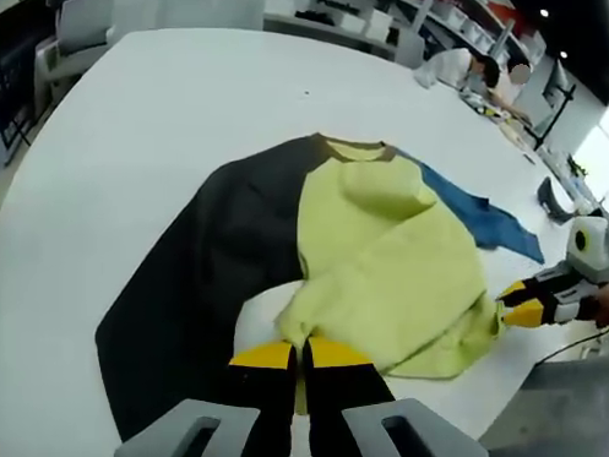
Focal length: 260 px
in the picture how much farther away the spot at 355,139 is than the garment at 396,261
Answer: 18.0 cm
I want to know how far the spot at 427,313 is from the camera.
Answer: 18.7 cm
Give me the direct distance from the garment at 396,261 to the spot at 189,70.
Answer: 50.2 cm
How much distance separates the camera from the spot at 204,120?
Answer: 31.8 cm
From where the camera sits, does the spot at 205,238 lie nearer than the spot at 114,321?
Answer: no
